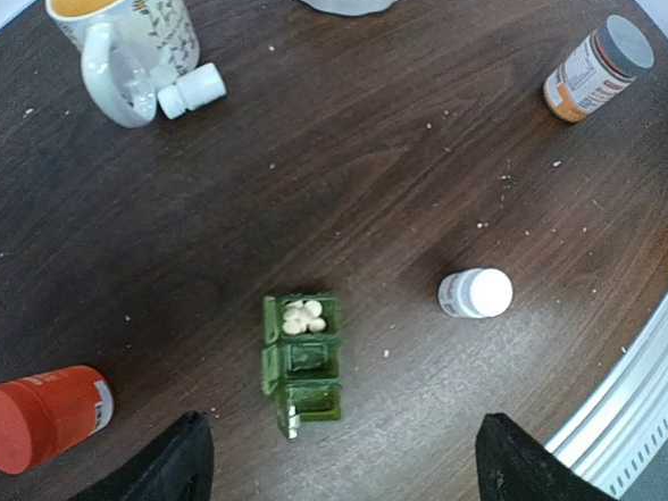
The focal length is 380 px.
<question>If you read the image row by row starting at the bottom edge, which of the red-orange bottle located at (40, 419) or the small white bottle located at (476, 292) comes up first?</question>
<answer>The red-orange bottle</answer>
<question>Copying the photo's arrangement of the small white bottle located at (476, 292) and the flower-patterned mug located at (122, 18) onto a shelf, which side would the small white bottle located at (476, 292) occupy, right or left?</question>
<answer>Right</answer>
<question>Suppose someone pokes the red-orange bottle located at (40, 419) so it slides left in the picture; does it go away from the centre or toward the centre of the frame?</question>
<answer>Away from the centre</answer>
